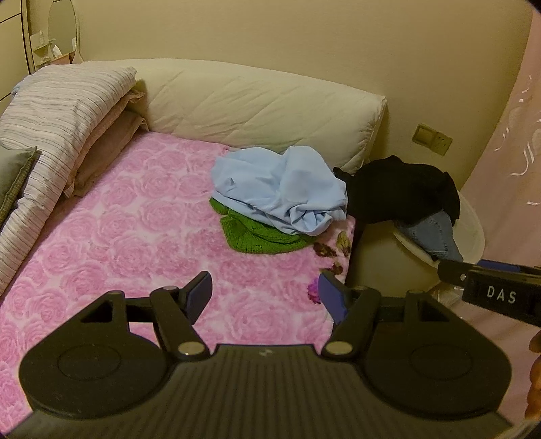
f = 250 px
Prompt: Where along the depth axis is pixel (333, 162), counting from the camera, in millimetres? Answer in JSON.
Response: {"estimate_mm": 832}

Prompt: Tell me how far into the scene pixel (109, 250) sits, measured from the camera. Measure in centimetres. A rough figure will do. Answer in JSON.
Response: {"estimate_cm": 59}

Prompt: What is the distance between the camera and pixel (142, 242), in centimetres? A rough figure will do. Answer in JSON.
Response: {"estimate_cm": 62}

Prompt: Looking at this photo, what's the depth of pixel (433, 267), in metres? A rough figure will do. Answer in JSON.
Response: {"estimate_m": 0.63}

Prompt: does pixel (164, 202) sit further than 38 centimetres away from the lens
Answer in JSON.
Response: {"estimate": true}

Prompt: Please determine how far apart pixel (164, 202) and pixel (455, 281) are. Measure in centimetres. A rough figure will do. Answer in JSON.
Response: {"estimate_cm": 72}

